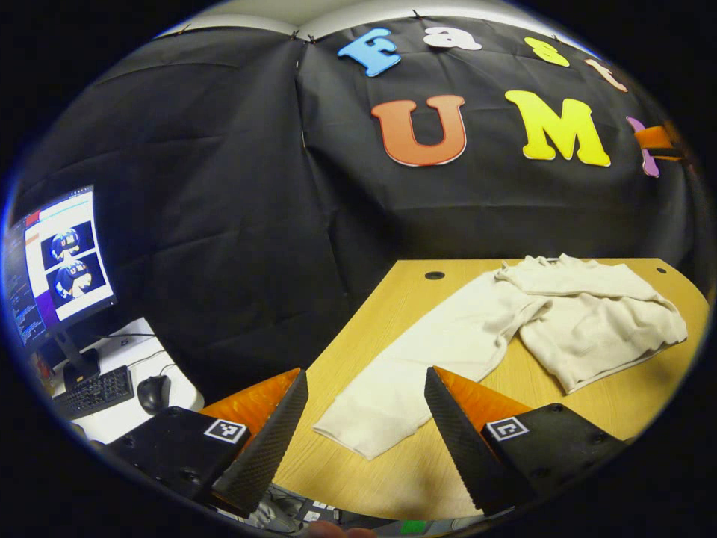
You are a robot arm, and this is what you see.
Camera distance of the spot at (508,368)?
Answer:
About 235 millimetres.
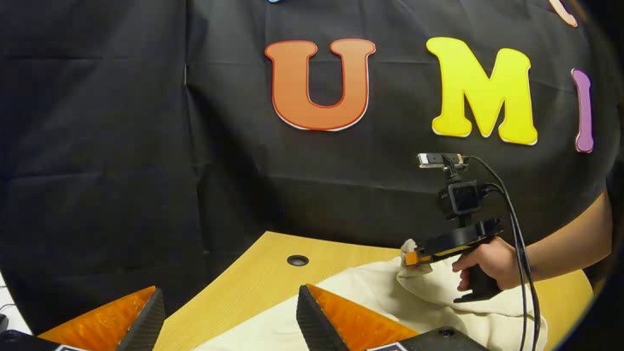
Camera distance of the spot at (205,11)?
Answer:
About 680 millimetres.
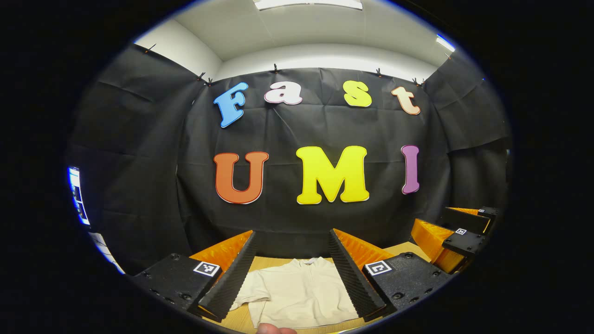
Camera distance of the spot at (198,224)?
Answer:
About 665 millimetres.
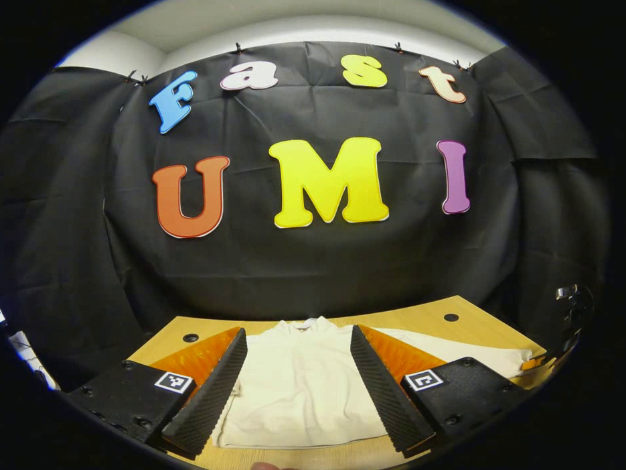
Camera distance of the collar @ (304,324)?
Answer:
About 591 millimetres.
